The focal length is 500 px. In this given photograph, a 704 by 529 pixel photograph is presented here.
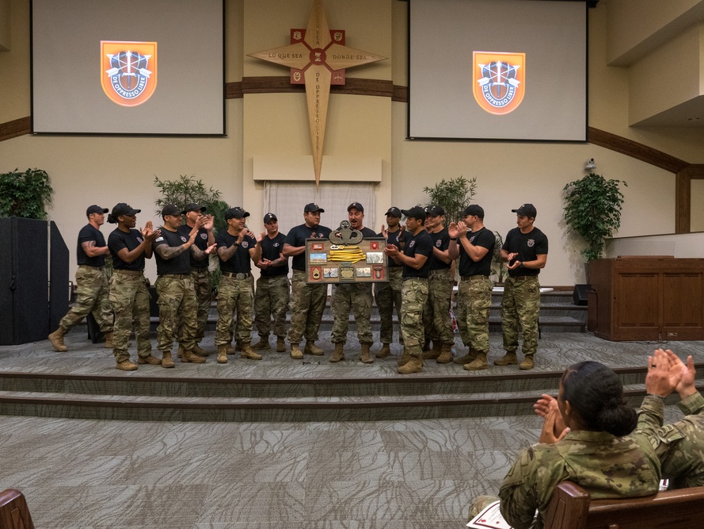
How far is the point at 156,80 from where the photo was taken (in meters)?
9.37

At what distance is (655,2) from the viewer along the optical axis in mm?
8776

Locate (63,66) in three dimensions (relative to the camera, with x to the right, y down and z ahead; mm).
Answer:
(-5394, -3702, 9188)

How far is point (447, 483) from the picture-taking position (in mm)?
3141

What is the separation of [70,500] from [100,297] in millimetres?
3673

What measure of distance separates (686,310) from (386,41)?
22.0ft

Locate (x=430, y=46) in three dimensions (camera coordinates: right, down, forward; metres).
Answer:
(1.51, -4.21, 9.70)

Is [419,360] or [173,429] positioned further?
[419,360]

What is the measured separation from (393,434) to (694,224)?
9608 mm

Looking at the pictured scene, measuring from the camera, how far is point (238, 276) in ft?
17.9

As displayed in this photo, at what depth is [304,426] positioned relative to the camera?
4186 mm

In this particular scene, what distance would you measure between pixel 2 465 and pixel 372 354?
364 centimetres

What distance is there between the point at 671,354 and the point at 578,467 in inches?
24.4

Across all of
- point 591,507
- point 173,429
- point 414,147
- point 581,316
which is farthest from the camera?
point 414,147

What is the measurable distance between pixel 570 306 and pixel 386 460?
19.1 feet

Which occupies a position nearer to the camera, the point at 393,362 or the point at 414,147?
the point at 393,362

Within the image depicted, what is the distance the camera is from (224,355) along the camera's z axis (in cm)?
529

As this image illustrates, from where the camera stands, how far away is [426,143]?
991 centimetres

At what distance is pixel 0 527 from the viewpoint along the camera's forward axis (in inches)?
38.9

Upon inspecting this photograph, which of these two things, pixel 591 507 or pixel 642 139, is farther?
pixel 642 139

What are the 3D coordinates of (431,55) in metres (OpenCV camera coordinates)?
(1.54, -4.04, 9.72)

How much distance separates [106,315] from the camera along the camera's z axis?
620 cm

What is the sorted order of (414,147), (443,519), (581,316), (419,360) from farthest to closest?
(414,147) → (581,316) → (419,360) → (443,519)
